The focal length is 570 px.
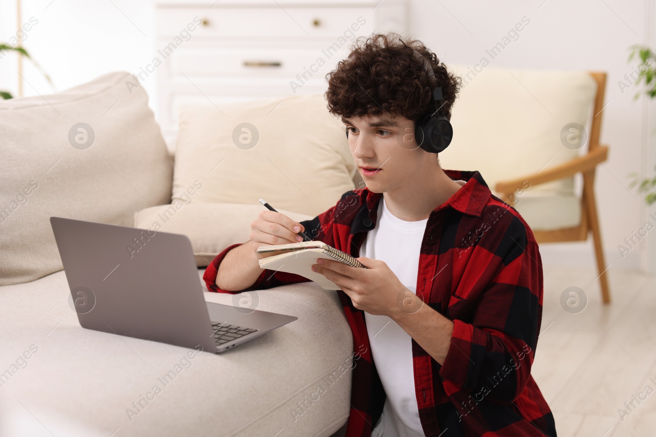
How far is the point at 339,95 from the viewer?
3.31 feet

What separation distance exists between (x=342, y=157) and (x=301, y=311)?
2.25ft

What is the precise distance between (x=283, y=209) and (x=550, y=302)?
1620mm

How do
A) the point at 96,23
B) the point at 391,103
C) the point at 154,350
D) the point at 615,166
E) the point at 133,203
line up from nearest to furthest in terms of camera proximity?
1. the point at 154,350
2. the point at 391,103
3. the point at 133,203
4. the point at 615,166
5. the point at 96,23

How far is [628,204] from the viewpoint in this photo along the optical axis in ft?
10.0

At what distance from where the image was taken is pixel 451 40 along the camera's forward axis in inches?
129

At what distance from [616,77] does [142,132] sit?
255cm

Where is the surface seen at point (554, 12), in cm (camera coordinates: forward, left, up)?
(306, -122, 111)

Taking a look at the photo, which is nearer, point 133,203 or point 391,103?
point 391,103

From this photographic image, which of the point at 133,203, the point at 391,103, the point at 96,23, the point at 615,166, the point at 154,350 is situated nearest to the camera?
the point at 154,350

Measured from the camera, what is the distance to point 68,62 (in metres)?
3.75

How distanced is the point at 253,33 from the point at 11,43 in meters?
1.80

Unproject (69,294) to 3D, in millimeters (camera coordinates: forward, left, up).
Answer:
(1146, 520, -153)

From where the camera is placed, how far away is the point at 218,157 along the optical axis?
1.58m

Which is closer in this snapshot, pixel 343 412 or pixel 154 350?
pixel 154 350

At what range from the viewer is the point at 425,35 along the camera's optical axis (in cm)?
331

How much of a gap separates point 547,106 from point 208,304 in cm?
203

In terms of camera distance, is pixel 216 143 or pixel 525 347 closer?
pixel 525 347

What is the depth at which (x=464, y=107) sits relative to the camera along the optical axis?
2.64 m

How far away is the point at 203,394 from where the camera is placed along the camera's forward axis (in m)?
0.75

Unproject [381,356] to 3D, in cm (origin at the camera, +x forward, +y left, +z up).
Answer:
(105, -10, -26)

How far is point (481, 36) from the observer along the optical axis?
322 centimetres

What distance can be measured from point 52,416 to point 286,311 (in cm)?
42
